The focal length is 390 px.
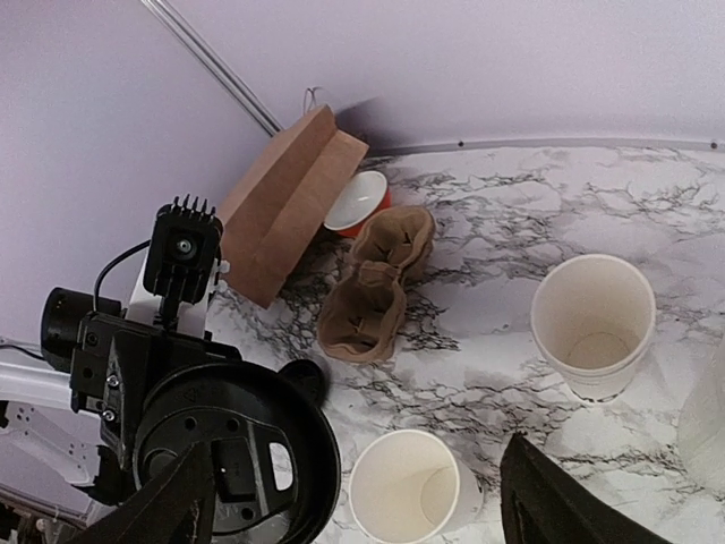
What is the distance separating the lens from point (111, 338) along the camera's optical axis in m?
0.18

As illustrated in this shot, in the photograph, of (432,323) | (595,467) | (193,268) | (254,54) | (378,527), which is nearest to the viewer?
(193,268)

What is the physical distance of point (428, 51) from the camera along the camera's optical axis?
1.659ft

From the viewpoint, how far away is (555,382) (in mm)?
324

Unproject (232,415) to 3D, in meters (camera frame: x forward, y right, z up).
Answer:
(0.131, -0.044, -0.054)

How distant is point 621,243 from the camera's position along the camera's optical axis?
0.35 meters

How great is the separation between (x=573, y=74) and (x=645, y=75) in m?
0.10

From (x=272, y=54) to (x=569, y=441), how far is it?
0.76 meters

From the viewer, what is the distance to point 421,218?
48.5 cm

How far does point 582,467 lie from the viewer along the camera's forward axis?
26.4 centimetres

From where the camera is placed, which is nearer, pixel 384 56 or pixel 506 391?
pixel 506 391

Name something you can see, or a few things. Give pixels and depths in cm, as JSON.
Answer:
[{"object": "brown cup carrier", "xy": [368, 299], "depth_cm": 47.9}, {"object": "round black lid", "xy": [232, 455], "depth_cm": 12.7}, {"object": "paper bag", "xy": [284, 204], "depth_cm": 56.9}]

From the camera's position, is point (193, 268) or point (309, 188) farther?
point (309, 188)

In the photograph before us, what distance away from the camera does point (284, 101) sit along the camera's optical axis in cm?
78.6

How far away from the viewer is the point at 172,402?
134mm

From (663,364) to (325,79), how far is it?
2.219 ft

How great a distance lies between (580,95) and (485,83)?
141mm

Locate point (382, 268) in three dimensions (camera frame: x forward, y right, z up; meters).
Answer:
(0.460, 0.035, 0.001)
